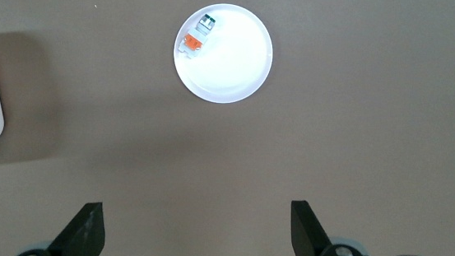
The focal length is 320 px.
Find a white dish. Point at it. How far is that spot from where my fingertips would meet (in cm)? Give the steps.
Where the fingertips would meet: at (197, 207), depth ≈ 16.4 cm
White dish: at (224, 53), depth ≈ 60.7 cm
Ahead = object depth - fingertip depth = 60.7 - 16.4 = 44.3 cm
Right of the fingertips ≈ 2.2 cm
Down from the fingertips ≈ -13.2 cm
Total distance = sqrt(ahead^2 + right^2 + down^2) = sqrt(44.3^2 + 2.2^2 + (-13.2)^2) = 46.3 cm
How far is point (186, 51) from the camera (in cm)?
59.6
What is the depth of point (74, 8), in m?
0.605
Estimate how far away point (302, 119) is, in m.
0.624
